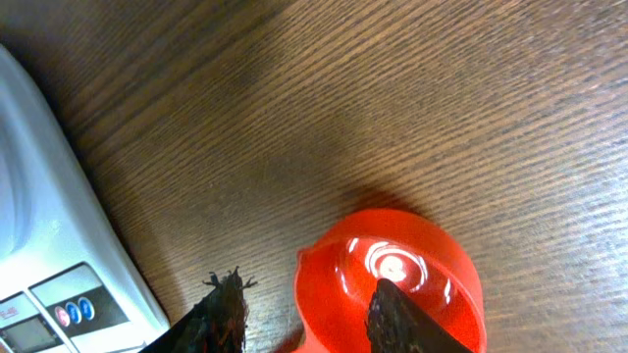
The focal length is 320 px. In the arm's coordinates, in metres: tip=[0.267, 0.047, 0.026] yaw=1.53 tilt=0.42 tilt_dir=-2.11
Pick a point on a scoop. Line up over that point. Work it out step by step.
Scoop: at (332, 299)
Going straight down, the gripper lands at: (339, 250)
Gap right in the image: about -0.001 m
Gap up in the image: about -0.019 m
Image right, in the arm's axes = (cos(yaw), sin(yaw)) = (cos(1.53), sin(1.53)) = (0.041, 0.999)
Image up, in the arm's axes = (-sin(yaw), cos(yaw)) = (-0.999, 0.041)
Move = gap right * image right + gap up * image up = -0.001 * (0.041, 0.999) + (-0.019) * (-0.999, 0.041) = (0.019, -0.002) m
Target = tip + move = (0.267, 0.047) + (0.019, -0.002) = (0.286, 0.045) m
Distance to move = sqrt(0.019^2 + (-0.002)^2) = 0.019 m
Lined up before the move (within 0.02 m)? 0.019 < 0.02, so yes
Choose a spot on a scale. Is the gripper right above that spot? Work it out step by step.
Scale: at (79, 307)
Going straight down, the gripper lands at: (339, 250)
Gap right in the image: about -0.146 m
Gap up in the image: about -0.058 m
Image right, in the arm's axes = (cos(yaw), sin(yaw)) = (cos(1.53), sin(1.53)) = (0.041, 0.999)
Image up, in the arm's axes = (-sin(yaw), cos(yaw)) = (-0.999, 0.041)
Move = gap right * image right + gap up * image up = -0.146 * (0.041, 0.999) + (-0.058) * (-0.999, 0.041) = (0.052, -0.148) m
Target = tip + move = (0.267, 0.047) + (0.052, -0.148) = (0.319, -0.101) m
Distance to move = sqrt(0.052^2 + (-0.148)^2) = 0.157 m
Lined up (within 0.02 m)? 0.157 >= 0.02, so no
